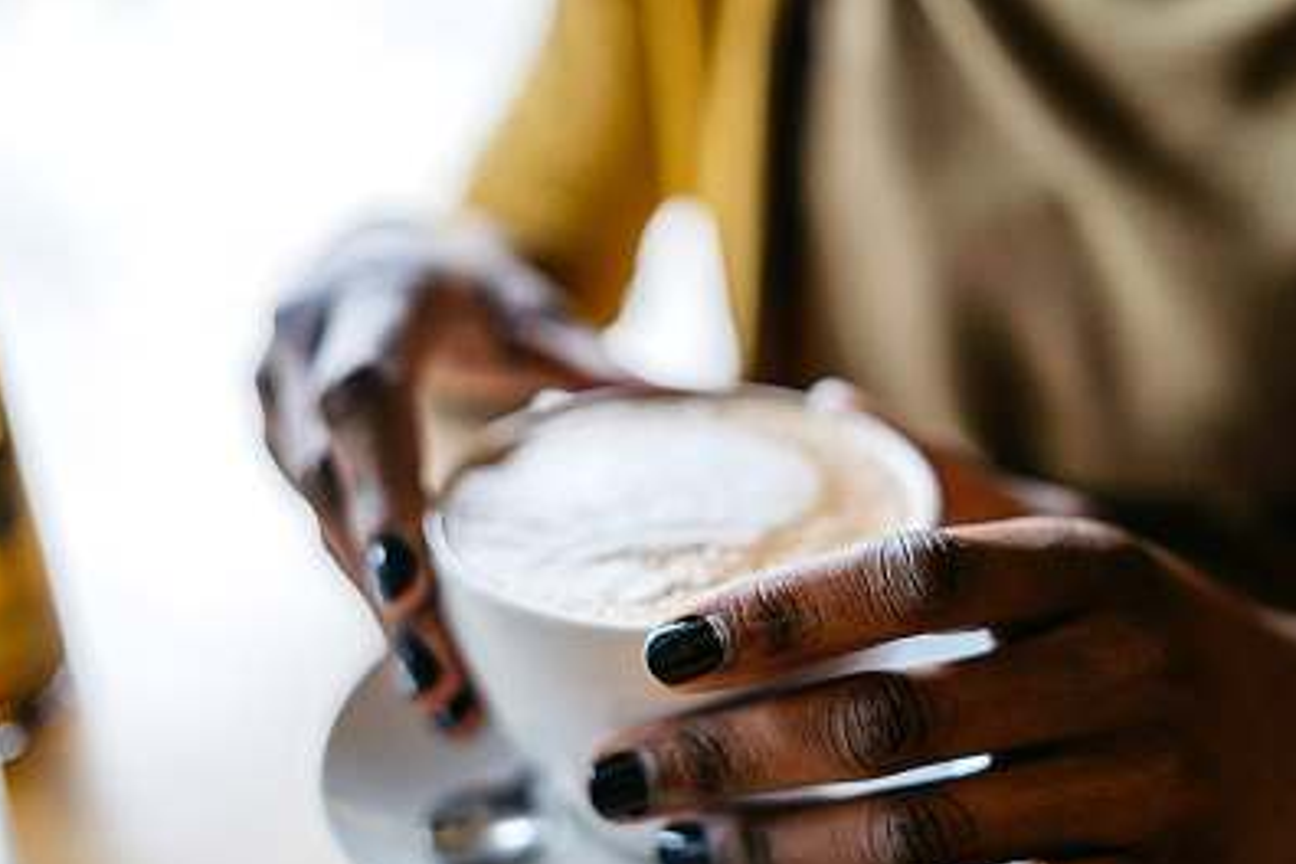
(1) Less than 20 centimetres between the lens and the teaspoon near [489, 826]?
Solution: No.
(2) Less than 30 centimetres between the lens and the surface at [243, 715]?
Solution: No.
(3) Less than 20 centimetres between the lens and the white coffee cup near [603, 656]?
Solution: No.
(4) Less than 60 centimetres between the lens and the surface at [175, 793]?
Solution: Yes.
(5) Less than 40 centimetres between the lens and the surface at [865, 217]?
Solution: No.
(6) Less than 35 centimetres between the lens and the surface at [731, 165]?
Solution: No.
